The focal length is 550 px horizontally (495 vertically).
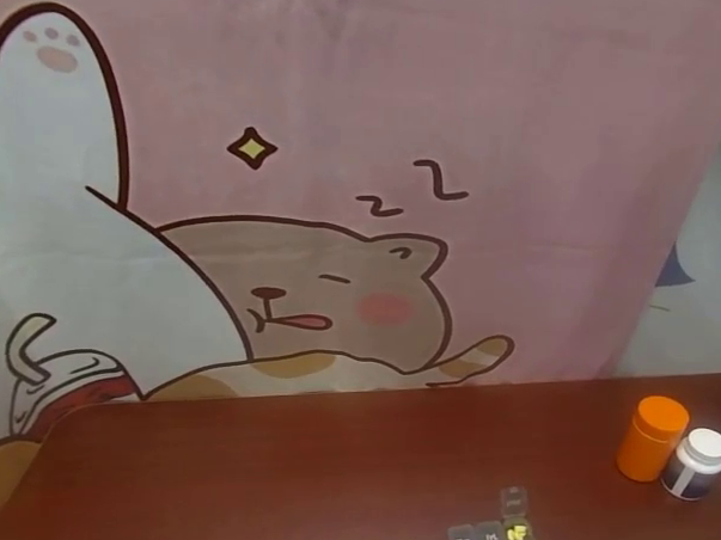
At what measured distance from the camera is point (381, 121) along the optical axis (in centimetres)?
49.1

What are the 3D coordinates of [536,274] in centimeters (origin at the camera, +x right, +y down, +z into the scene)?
(19.3, 0.4, 59.1)

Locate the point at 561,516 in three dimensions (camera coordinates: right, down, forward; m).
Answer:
(0.219, 0.298, 0.555)

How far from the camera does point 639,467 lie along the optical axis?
0.560 m

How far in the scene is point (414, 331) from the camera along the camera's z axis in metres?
0.658

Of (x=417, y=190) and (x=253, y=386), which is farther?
(x=253, y=386)

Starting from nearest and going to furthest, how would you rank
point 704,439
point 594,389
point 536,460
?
point 704,439 → point 536,460 → point 594,389

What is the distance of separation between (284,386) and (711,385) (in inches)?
23.08

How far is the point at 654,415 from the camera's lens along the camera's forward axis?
52.4cm

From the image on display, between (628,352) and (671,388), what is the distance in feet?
0.316

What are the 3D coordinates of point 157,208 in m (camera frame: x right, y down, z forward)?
(-0.186, -0.061, 0.560)

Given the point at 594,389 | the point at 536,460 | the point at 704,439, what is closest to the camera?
the point at 704,439

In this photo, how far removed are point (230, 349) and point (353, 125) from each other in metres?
0.345

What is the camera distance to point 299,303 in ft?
2.102

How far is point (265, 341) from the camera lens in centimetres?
68.5

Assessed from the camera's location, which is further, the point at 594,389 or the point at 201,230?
the point at 594,389

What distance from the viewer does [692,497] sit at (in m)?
0.549

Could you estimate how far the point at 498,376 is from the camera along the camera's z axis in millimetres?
723

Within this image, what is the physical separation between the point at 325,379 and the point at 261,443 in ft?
0.386

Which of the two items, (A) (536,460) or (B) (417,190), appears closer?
(B) (417,190)

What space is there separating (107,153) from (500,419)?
52.8cm

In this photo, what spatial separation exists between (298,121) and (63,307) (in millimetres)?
372

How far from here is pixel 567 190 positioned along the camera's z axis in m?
0.517
